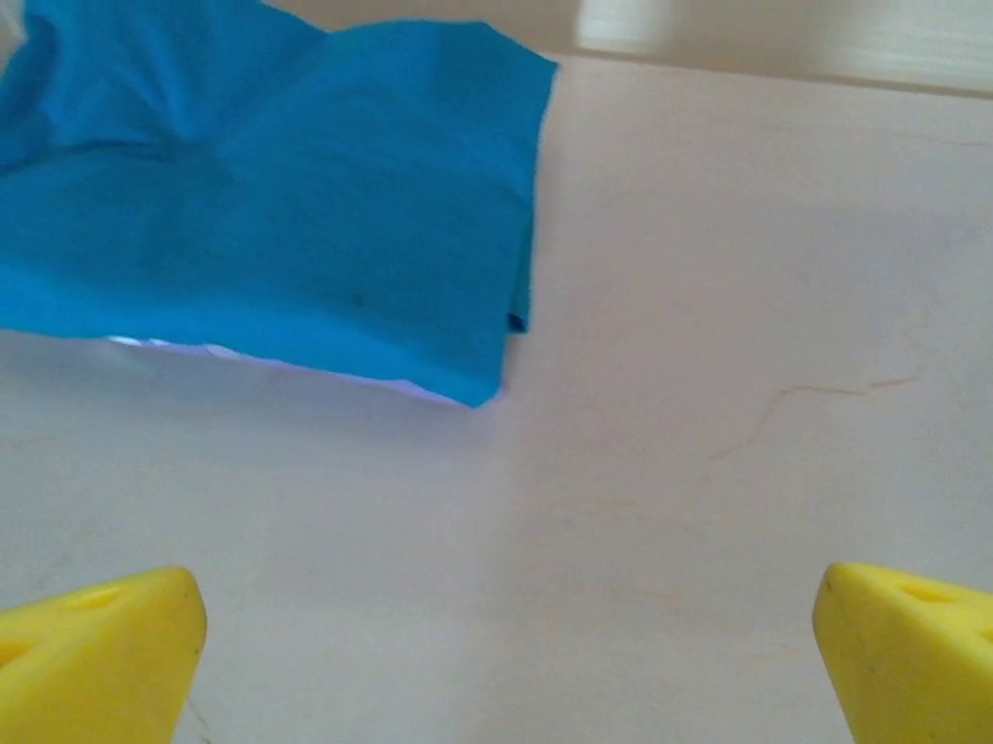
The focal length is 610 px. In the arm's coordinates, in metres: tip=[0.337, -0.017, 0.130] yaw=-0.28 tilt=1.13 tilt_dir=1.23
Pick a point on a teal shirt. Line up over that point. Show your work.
Teal shirt: at (281, 203)
Where the gripper would land: (465, 725)
Error right in the image ≈ -0.080 m
Error up in the image ≈ 0.165 m
Image right, in the arm's axes = (cos(yaw), sin(yaw)) = (cos(-0.28), sin(-0.28)) = (0.961, -0.276)
Image up, in the arm's axes = (-sin(yaw), cos(yaw)) = (0.276, 0.961)
Move = error right × image right + error up × image up = -0.080 × (0.961, -0.276) + 0.165 × (0.276, 0.961) = (-0.031, 0.181) m
New position = tip + move = (0.337, -0.017) + (-0.031, 0.181) = (0.306, 0.164) m
Distance to move = √((-0.031)² + 0.181²) = 0.184 m
Lined up before the move (within 0.02 m)? 0.184 ≥ 0.02, so no
